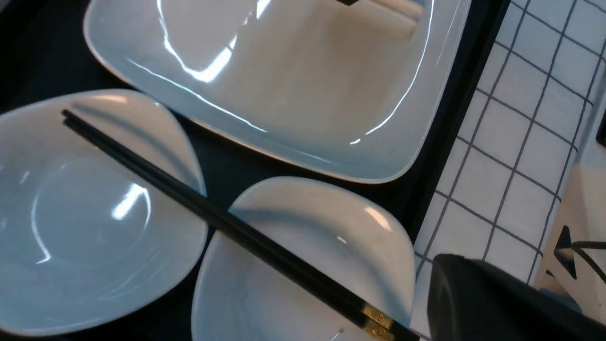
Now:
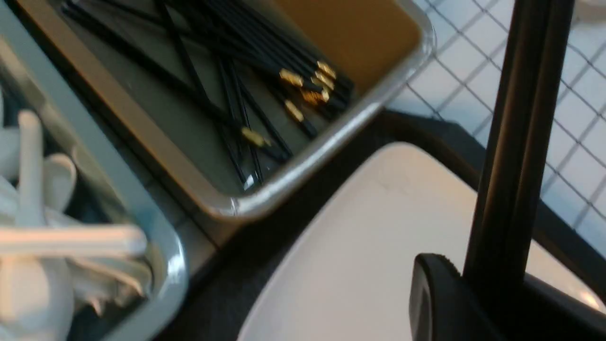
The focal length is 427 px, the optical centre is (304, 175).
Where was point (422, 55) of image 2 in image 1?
out of view
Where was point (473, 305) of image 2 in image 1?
on the gripper
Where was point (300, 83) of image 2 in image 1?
out of view
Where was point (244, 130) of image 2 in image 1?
out of view
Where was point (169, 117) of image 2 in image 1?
out of view
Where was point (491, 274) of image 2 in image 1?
on the gripper
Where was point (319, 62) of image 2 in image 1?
out of view
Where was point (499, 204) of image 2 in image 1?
on the gripper
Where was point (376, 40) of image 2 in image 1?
out of view
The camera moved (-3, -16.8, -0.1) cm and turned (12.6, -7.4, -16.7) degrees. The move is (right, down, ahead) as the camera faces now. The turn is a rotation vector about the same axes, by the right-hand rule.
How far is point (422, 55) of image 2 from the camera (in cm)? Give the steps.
Same point in image 1: out of view, so can't triangulate
Estimated depth ~ 31.8 cm
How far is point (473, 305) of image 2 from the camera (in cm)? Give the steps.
Same point in image 1: it moves with the camera, so can't triangulate
Estimated depth ~ 7.9 cm
